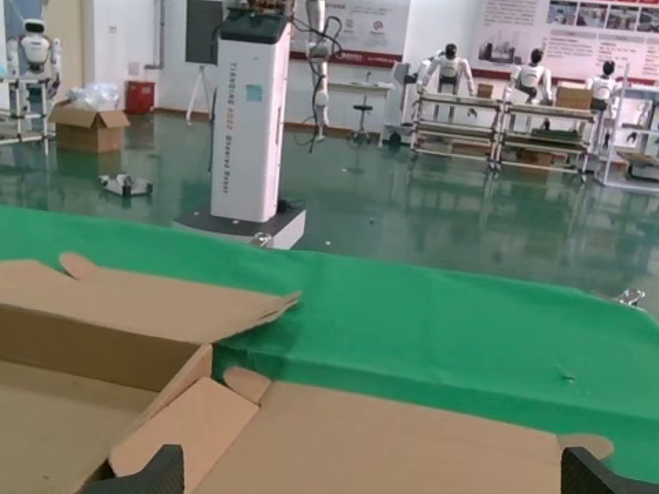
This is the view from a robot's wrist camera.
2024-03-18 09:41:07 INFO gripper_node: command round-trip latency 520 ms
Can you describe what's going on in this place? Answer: This looks like a robotics workshop or lab, with a tall white robot column standing on a shiny green floor. An open cardboard box sits in the foreground on a green-covered surface. In the background, several white humanoid robots stand near metal-framed racks, with posters on the wall behind.
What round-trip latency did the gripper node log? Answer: 520 ms
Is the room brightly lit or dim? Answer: Brightly lit
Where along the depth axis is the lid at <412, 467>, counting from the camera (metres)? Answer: approximately 0.39 m
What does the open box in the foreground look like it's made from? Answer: Brown cardboard
